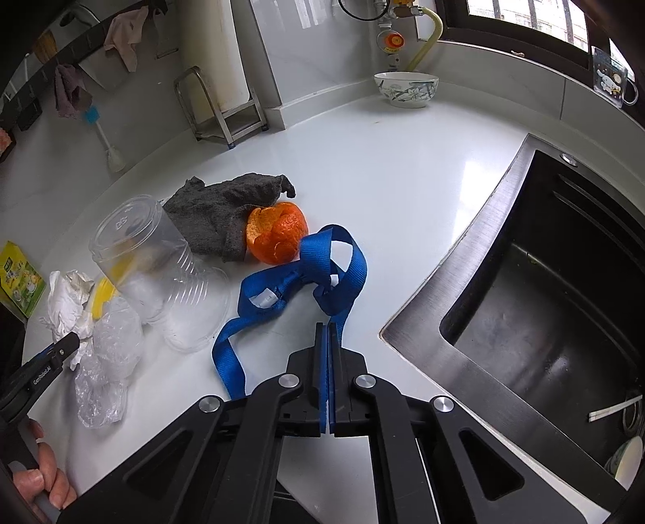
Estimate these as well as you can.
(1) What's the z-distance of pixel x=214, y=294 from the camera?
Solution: 17.3 cm
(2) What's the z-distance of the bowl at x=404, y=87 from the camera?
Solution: 30.1 cm
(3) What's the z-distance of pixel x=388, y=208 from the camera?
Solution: 19.2 cm
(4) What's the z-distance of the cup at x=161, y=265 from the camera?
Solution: 11.5 cm
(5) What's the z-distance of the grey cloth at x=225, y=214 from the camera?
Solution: 18.8 cm
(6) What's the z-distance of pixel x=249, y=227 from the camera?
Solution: 16.6 cm
